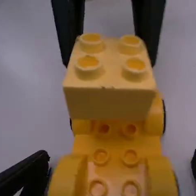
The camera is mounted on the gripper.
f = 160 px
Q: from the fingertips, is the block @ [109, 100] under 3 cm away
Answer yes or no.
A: no
